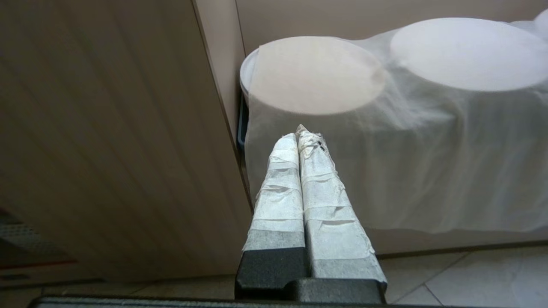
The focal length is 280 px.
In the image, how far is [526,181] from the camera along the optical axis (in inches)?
18.85

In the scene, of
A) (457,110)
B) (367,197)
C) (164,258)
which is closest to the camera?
(457,110)

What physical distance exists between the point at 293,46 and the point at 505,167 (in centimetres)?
42.7

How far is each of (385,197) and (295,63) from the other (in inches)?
11.34

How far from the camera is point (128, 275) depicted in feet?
2.19

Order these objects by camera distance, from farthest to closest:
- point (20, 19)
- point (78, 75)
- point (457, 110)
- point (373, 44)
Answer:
point (373, 44) → point (457, 110) → point (78, 75) → point (20, 19)

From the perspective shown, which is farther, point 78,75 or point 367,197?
point 367,197

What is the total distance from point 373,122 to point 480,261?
570 mm

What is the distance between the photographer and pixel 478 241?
658mm

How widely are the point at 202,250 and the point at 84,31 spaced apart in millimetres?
459

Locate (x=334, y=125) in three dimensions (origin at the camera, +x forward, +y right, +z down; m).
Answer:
(0.395, 0.083, -0.043)

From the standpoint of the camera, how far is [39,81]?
300 mm

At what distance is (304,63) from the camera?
0.48 meters

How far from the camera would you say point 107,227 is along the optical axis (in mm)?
513

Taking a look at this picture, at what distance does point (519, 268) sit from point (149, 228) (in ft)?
2.85

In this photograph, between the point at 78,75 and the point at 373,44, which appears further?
the point at 373,44

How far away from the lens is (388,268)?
27.29 inches

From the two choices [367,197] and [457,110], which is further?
[367,197]

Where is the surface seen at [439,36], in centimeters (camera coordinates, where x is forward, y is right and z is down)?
(50.4, 30.1, -22.0)

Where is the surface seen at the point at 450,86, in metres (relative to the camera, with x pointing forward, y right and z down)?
(0.409, 0.261, -0.104)

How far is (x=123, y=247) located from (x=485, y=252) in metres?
0.87

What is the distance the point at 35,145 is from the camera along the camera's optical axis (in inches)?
14.37

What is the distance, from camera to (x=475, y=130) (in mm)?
411
